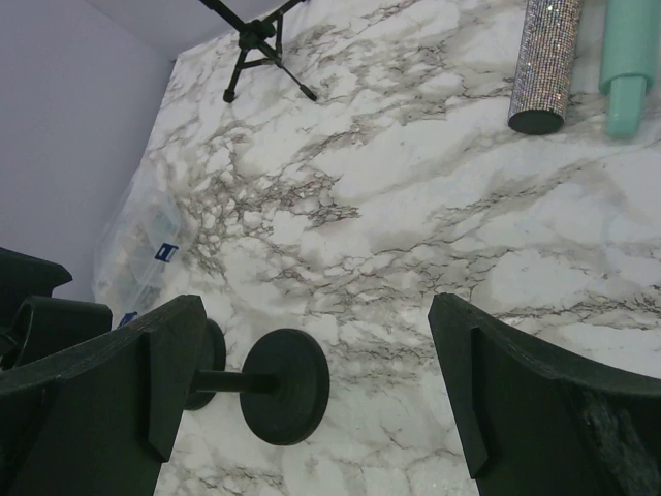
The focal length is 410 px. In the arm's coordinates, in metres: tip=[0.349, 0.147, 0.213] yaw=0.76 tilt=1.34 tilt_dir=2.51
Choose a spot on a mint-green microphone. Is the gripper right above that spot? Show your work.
Mint-green microphone: at (630, 51)
Going straight down, the gripper lands at: (488, 362)
Error right in the picture ≈ 0.135 m
Error up in the picture ≈ 0.183 m
Picture right, in the arm's axes = (cos(yaw), sin(yaw)) = (cos(0.76), sin(0.76)) = (0.725, 0.689)
Picture up, in the arm's axes = (-sin(yaw), cos(yaw)) = (-0.689, 0.725)
Move = error right * picture right + error up * picture up = 0.135 * (0.725, 0.689) + 0.183 * (-0.689, 0.725) = (-0.028, 0.226) m
Target = tip + move = (0.349, 0.147) + (-0.028, 0.226) = (0.321, 0.373) m
Distance to move = sqrt((-0.028)^2 + 0.226^2) = 0.228 m
Lined up (within 0.02 m)? 0.228 >= 0.02, so no
